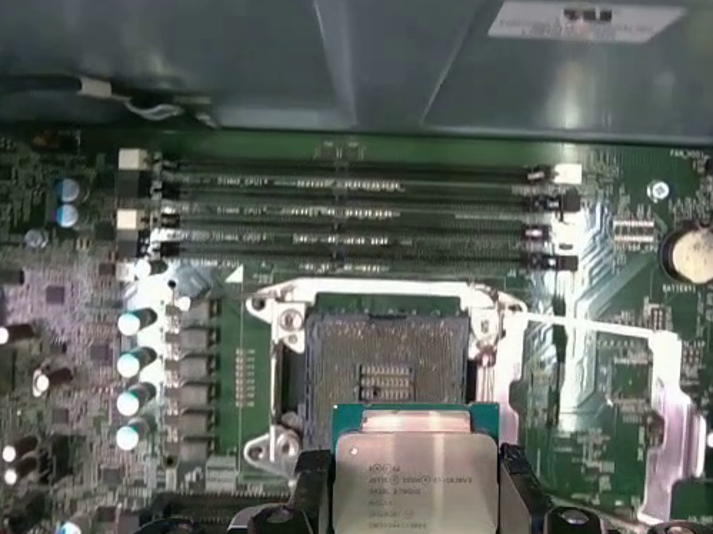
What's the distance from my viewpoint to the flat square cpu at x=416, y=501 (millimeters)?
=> About 148 mm
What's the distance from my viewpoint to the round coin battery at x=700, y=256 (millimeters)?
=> About 200 mm
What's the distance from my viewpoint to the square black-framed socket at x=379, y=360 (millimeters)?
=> About 208 mm
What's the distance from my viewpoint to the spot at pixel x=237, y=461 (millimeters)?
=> About 214 mm
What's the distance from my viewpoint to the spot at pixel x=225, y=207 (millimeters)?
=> About 206 mm
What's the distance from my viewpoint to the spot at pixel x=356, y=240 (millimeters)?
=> About 206 mm
